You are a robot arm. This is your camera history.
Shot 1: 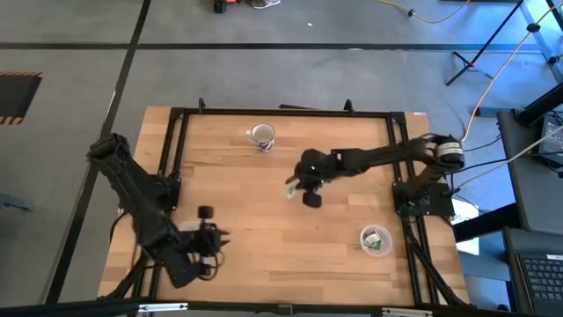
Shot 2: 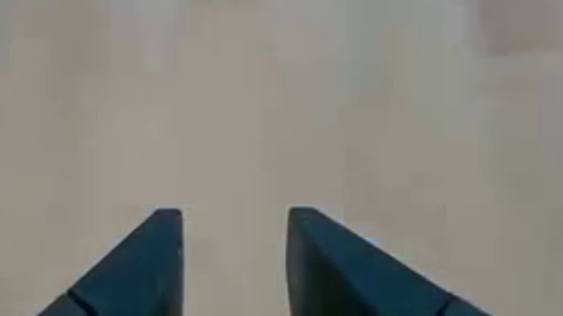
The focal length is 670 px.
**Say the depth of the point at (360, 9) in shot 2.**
330 mm

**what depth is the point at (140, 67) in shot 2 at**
324 mm

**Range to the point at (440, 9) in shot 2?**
329 mm

